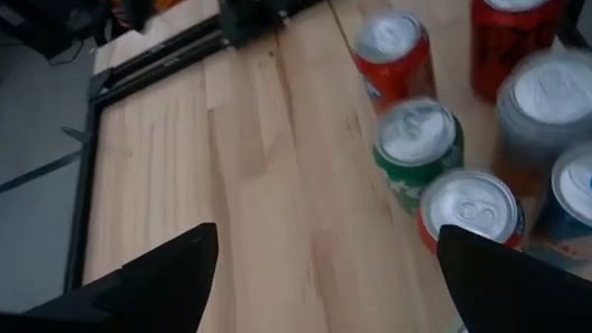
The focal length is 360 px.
Compute the depth of the spot at (43, 73) in camera coordinates. (in feet) No need to be exact. Leave out the unit.
Answer:
9
Estimate, in the real 3D scene, the distance from the spot at (173, 14) to the spot at (43, 73). (in feet) No need to be exact. Leave out the unit.
Answer:
9
Could you check which is nearer to the camera, the spot at (560, 302) or the spot at (62, 112)?
Answer:
spot at (560, 302)
Not the pixel distance, the real one: how far is the spot at (560, 302) from the spot at (38, 26) (feet)? No need to be exact. Leave out the unit.
Answer:
11
Of the spot at (349, 102) and the spot at (38, 26), which is a longer way from the camera?
Answer:
spot at (38, 26)
